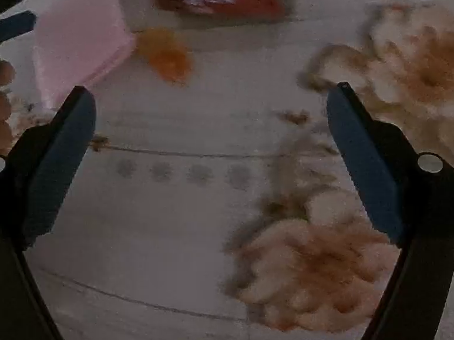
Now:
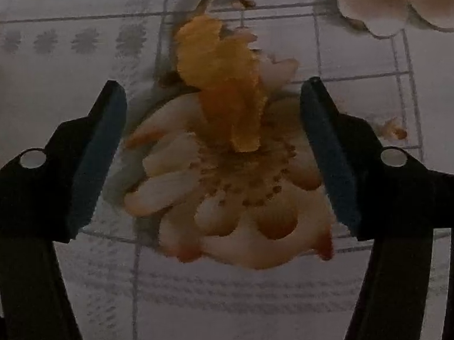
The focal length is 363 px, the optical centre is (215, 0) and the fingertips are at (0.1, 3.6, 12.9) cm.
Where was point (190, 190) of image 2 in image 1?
[287, 284]
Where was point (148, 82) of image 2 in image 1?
[256, 210]
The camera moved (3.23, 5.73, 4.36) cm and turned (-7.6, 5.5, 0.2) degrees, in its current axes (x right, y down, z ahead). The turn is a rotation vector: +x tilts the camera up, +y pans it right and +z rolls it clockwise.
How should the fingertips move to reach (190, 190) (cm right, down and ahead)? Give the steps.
Same point in image 1: (287, 284)
Lens distortion: too large to triangulate
Depth ≈ 11.7 cm
Right of the camera ≈ -0.9 cm
Down from the camera ≈ 6.8 cm
Offset = (right, down, depth) − fingertips = (-0.9, 6.8, 11.7) − (0.1, 3.6, 12.9) = (-1.0, 3.2, -1.2) cm
Would the fingertips close on that exact spot? no
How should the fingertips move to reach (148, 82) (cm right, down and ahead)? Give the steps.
Same point in image 1: (256, 210)
Lens distortion: too large to triangulate
Depth ≈ 14.4 cm
Right of the camera ≈ -2.7 cm
Down from the camera ≈ 3.4 cm
Offset = (right, down, depth) − fingertips = (-2.7, 3.4, 14.4) − (0.1, 3.6, 12.9) = (-2.8, -0.2, 1.5) cm
Would the fingertips close on that exact spot? no
